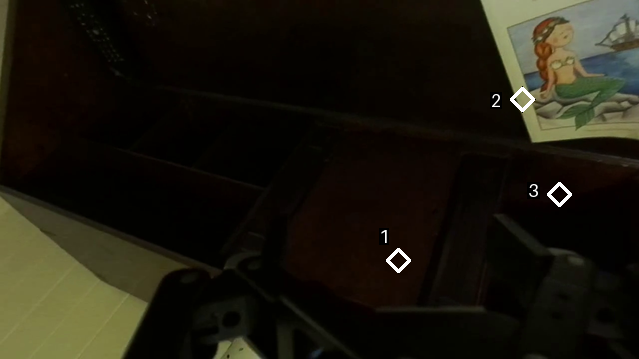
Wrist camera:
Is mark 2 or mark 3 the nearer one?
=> Mark 2 is the nearer one.
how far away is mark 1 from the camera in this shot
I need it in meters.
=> It's 0.346m away.
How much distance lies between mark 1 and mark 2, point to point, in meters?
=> I get 0.191m.
